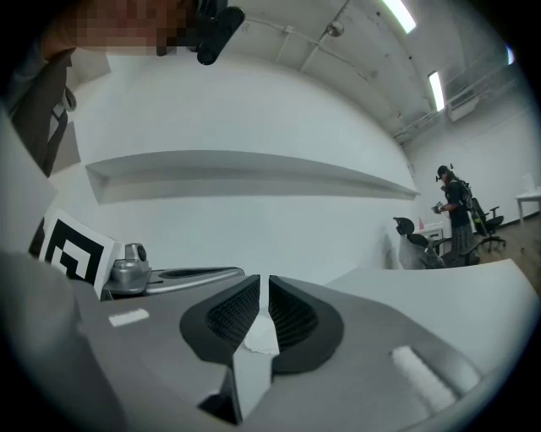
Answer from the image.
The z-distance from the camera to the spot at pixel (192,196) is 56 cm.
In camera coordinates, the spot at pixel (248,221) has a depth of 63 cm.
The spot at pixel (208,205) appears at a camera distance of 58 cm.
